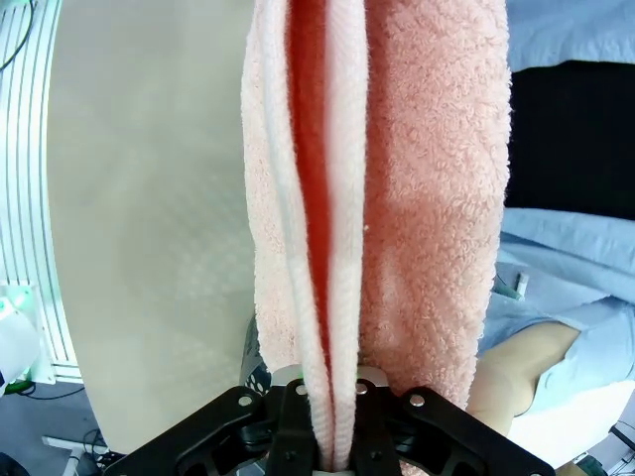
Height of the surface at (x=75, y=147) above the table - 0.0 centimetres
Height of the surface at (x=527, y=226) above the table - 17.6 centimetres
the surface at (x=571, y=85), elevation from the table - 21.3 centimetres
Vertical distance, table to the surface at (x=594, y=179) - 25.1 centimetres
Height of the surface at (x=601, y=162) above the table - 25.9 centimetres
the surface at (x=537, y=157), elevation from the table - 17.2 centimetres
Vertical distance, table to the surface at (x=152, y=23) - 0.0 centimetres
